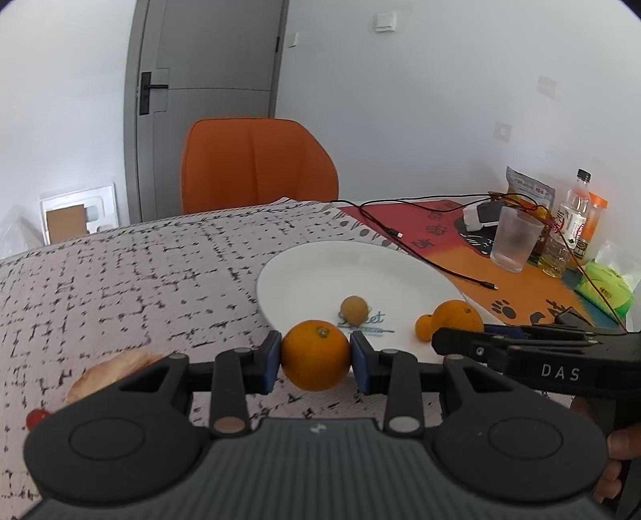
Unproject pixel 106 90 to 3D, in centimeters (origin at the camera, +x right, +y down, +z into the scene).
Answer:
(-106.6, -89.3, 101.6)

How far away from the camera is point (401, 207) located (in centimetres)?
67.5

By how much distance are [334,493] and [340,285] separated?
28.8cm

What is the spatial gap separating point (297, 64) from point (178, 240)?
1441 millimetres

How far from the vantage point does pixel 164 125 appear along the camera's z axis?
4.274 ft

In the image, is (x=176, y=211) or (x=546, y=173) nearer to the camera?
(x=546, y=173)

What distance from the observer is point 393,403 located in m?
0.07

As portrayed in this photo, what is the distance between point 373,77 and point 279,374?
115.6 cm

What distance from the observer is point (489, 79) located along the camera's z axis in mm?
631

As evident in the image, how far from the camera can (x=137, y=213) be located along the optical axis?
1434 millimetres

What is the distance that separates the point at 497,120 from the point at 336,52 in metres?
0.84

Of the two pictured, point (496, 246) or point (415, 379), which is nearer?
point (415, 379)

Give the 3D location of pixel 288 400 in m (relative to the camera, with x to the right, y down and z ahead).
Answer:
(-0.022, 0.097, 0.202)

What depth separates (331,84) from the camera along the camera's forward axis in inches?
46.85

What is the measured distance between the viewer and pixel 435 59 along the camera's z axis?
75.0cm

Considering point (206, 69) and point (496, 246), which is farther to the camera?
point (206, 69)

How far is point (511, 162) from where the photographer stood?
2.184 ft
